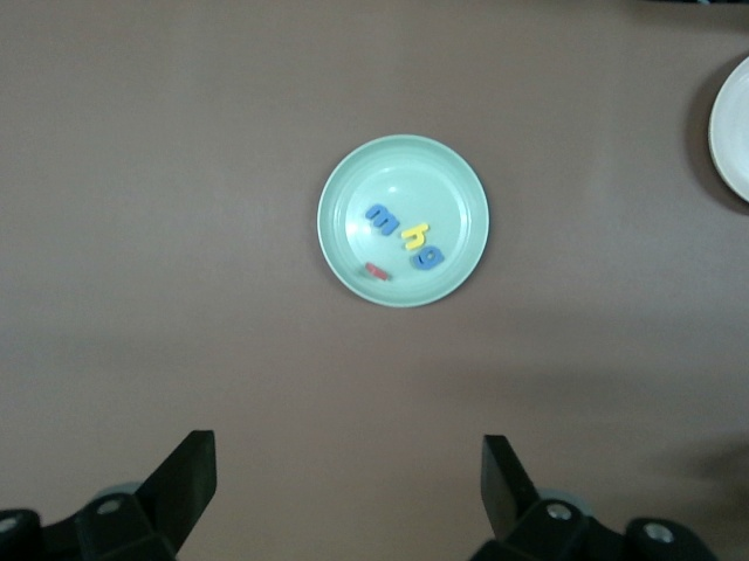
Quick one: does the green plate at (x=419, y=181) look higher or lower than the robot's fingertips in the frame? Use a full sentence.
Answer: The green plate at (x=419, y=181) is higher in the frame.
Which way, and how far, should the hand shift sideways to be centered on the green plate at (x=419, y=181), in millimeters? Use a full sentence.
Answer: Relative to the jaws, the side-to-side position of the green plate at (x=419, y=181) is 59 millimeters to the right.
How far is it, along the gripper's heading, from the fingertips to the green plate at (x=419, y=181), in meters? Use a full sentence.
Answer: The forward distance from the fingertips along the gripper's axis to the green plate at (x=419, y=181) is 0.398 meters.
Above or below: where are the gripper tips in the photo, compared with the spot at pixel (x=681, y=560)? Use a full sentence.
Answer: The gripper tips appear above the spot at pixel (x=681, y=560) in the photo.
